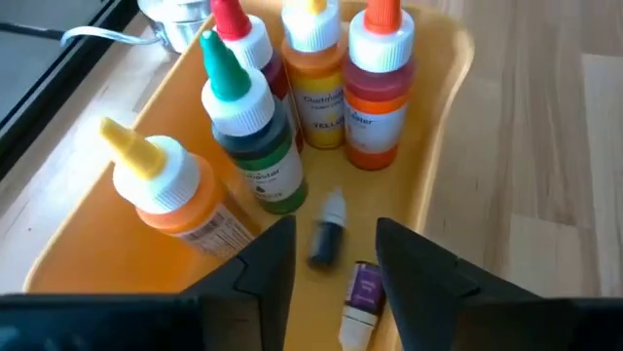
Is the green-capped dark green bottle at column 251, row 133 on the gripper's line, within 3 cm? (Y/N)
N.

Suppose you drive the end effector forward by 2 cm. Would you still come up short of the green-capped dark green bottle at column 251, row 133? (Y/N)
Y.

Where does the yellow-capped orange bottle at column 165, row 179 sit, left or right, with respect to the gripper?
Left.

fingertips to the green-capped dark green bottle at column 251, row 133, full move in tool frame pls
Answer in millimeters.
36 mm to the left, then 27 mm up, then 35 mm forward.

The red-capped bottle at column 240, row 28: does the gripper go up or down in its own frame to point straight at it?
Up.

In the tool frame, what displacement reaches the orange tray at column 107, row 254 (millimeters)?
107 mm to the left, then 29 mm down, then 28 mm forward.

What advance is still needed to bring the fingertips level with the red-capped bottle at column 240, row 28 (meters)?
0.055 m.

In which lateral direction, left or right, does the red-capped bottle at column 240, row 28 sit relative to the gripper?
Left.

